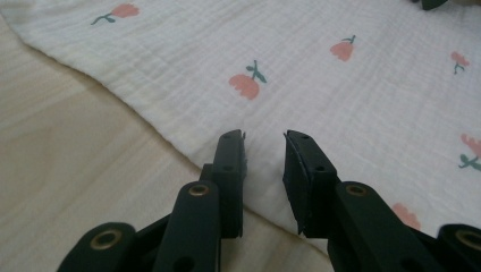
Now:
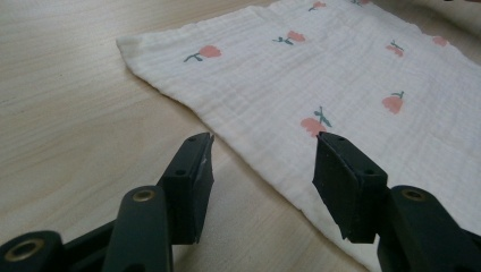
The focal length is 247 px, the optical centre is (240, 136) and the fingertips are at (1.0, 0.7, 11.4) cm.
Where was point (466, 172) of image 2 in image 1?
[423, 117]
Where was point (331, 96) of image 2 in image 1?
[270, 48]
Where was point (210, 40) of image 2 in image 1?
out of view
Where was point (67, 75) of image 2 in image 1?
out of view
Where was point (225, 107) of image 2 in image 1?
[137, 71]
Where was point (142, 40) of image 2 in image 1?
[36, 3]
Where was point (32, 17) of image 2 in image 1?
out of view
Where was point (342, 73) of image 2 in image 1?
[285, 21]
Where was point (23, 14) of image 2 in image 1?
out of view
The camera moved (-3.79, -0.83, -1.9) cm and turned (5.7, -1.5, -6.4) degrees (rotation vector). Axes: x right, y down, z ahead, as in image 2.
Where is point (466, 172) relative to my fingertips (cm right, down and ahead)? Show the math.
Match in image 1: (423, 117)
Lens distortion: small
Without the rotation = (423, 117) rotated by (-5.7, 1.5, 6.4) degrees = (433, 163)
Parallax in x = 433 - 466 = -33 px
Pixels from centre = 433 - 240 = 193 px
Depth = (focal length · move right - pixels from centre · move ahead) / parallax = (247 · (-3.79) - 193 · (-1.9)) / (-33) = (-936.13 - (-366.7)) / (-33) = -569.43 / (-33) = 17.3 cm
Right of the camera ≈ 16.0 cm
Down from the camera ≈ 2.6 cm
From the fingertips = (right, down, depth) - fingertips = (16.0, 2.6, 17.3) - (1.0, 0.7, 11.4) = (15.0, 1.9, 5.9) cm
Between the fingers? no
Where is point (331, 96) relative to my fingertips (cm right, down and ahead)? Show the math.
Match in image 1: (270, 48)
Lens distortion: small
Without the rotation = (270, 48) rotated by (-5.7, 1.5, 6.4) degrees = (284, 79)
Parallax in x = 284 - 331 = -47 px
Pixels from centre = 284 - 240 = 44 px
Depth = (focal length · move right - pixels from centre · move ahead) / parallax = (247 · (-3.79) - 44 · (-1.9)) / (-47) = (-936.13 - (-83.6)) / (-47) = -852.53 / (-47) = 18.1 cm
Right of the camera = (x - centre x) · depth / focal length = (331 - 240) · 18.1 / 247 = 6.7 cm
Down from the camera = (y - centre y) · depth / focal length = (96 - 136) · 18.1 / 247 = -2.9 cm
From the fingertips = (right, down, depth) - fingertips = (6.7, -2.9, 18.1) - (1.0, 0.7, 11.4) = (5.7, -3.6, 6.7) cm
Between the fingers? no
